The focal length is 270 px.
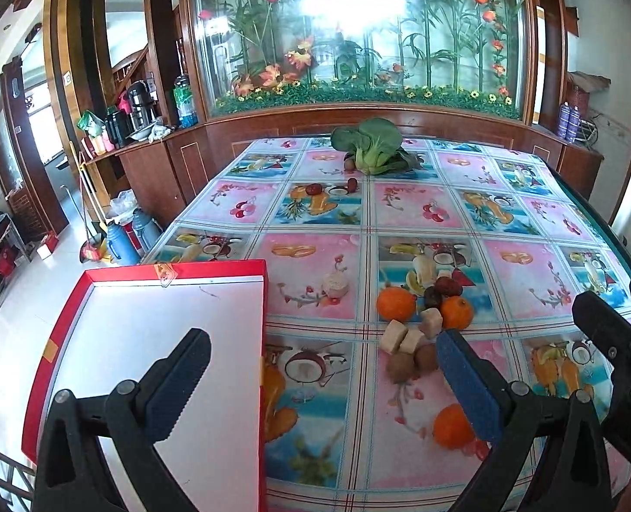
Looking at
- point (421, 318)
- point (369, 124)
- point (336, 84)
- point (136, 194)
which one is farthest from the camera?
point (136, 194)

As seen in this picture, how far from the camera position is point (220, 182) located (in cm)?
46.5

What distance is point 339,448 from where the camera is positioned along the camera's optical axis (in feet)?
0.493

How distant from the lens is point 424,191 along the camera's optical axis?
15.72 inches

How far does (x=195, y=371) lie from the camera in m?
0.090

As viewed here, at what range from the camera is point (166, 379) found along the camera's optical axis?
0.069m

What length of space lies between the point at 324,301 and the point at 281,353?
6.8 cm

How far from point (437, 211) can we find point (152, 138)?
141.1 centimetres

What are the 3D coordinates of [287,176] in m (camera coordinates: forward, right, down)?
(0.478, -0.052, -0.147)

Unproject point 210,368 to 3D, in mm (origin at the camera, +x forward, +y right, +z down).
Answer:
(200, -89, 95)

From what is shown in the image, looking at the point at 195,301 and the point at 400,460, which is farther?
the point at 195,301

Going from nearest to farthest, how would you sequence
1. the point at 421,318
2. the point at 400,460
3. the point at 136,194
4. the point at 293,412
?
the point at 400,460 < the point at 293,412 < the point at 421,318 < the point at 136,194

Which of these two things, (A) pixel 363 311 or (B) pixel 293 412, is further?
(A) pixel 363 311

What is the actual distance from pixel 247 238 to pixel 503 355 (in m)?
0.323

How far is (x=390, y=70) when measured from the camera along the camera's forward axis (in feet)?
3.378

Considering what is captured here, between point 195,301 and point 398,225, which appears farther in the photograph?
point 398,225

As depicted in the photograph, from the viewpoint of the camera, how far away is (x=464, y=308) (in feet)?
0.653

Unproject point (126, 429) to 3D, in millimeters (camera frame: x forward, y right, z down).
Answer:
(44, -49, 45)

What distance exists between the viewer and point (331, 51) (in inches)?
39.48

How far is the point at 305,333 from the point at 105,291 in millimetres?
264

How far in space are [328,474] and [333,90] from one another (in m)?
1.387

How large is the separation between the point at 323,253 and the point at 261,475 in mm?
237

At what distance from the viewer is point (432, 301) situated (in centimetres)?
22.5
